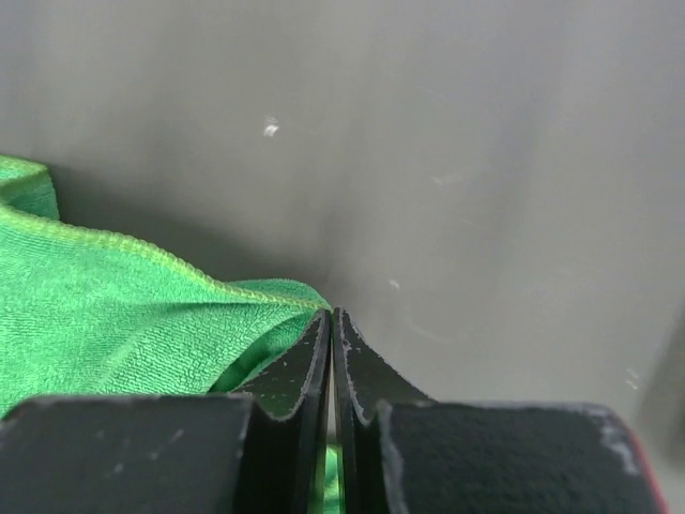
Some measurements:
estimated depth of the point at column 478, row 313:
6.8 in
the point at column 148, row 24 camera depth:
6.0 in
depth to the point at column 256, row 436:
1.3 in
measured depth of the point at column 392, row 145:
6.3 in
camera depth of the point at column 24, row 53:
6.1 in
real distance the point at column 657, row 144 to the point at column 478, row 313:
3.7 in
